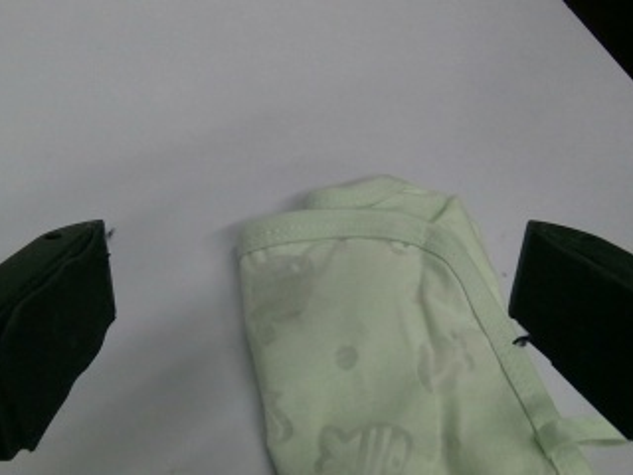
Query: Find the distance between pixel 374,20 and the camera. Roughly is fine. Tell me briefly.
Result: Depth: 25 cm.
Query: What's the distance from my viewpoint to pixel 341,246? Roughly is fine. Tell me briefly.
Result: 16 cm from the camera.
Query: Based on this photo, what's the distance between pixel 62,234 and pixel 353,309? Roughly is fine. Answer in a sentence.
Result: It's about 10 cm.
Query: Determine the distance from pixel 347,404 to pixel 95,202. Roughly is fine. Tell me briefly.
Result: About 12 cm, straight-line.
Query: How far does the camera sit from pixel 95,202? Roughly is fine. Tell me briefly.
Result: Roughly 15 cm.
